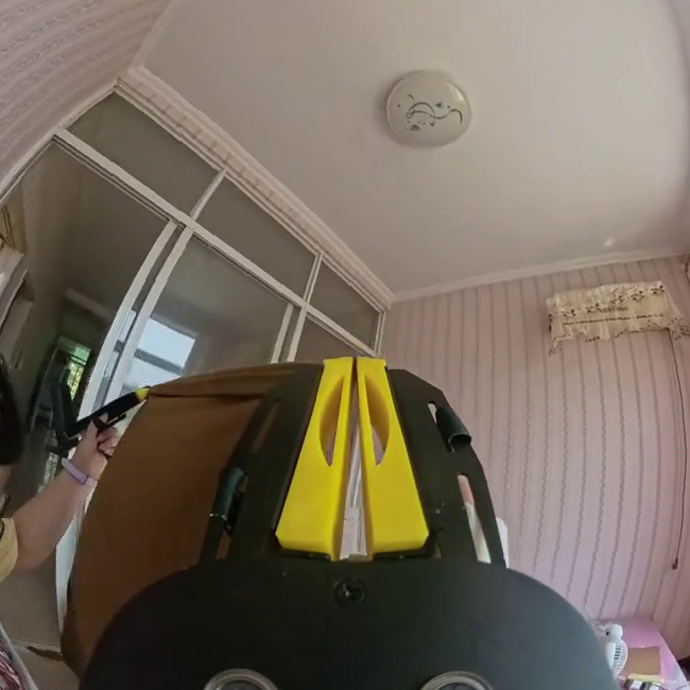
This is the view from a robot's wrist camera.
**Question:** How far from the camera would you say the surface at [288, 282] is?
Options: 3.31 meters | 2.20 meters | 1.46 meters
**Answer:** 2.20 meters

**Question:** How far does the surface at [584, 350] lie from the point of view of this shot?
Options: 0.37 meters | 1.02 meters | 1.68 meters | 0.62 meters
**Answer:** 1.68 meters

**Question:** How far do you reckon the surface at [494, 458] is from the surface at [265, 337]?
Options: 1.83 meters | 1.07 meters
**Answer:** 1.83 meters

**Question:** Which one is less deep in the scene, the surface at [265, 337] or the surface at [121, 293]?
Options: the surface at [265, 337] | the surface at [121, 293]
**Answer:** the surface at [121, 293]

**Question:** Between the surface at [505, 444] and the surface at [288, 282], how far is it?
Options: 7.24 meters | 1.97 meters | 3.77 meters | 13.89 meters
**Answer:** 1.97 meters

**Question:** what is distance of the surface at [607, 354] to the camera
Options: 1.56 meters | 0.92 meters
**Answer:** 1.56 meters

